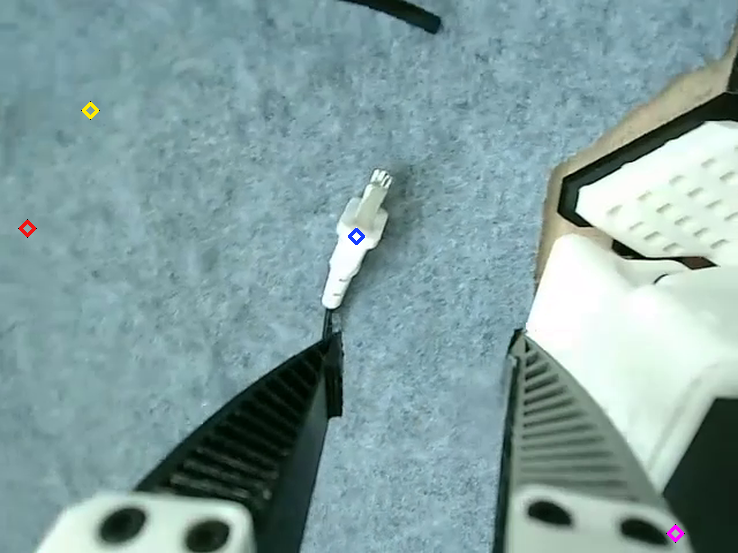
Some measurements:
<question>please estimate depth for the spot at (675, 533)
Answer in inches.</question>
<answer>roughly 2.8 inches</answer>
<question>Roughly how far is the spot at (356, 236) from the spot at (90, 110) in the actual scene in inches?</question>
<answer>roughly 3.7 inches</answer>
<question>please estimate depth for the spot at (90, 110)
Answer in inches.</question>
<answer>roughly 6.6 inches</answer>
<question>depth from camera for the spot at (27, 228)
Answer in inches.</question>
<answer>roughly 7.3 inches</answer>
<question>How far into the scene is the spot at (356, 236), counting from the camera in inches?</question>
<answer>roughly 6.6 inches</answer>
